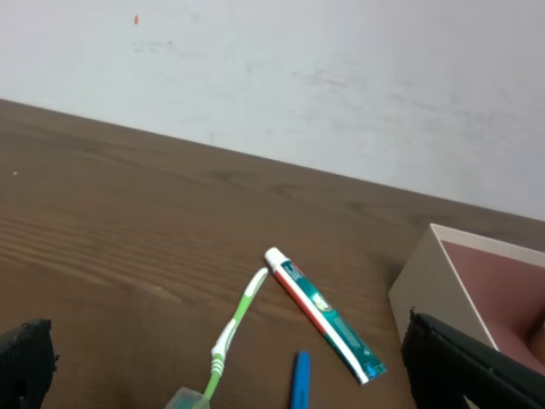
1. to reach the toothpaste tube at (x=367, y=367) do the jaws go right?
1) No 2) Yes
2
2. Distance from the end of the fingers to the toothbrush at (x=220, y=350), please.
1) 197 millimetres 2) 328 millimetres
1
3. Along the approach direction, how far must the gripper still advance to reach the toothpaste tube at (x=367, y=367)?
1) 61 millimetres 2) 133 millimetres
2
